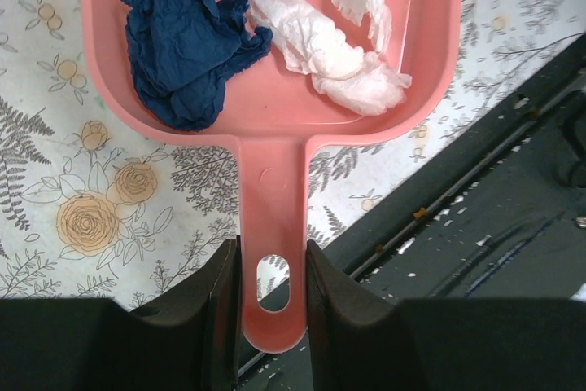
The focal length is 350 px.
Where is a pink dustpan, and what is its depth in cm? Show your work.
Location: (280, 121)
Opposite edges: (271, 54), (271, 352)
Size in pixels = 352 − 54 = 298 px
Physical size ≈ 12.6 cm
Distance = focal length × physical size / size in pixels = 350 × 12.6 / 298 = 14.8 cm
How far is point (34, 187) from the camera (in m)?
0.223
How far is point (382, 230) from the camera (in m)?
0.252
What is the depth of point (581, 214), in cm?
25.8
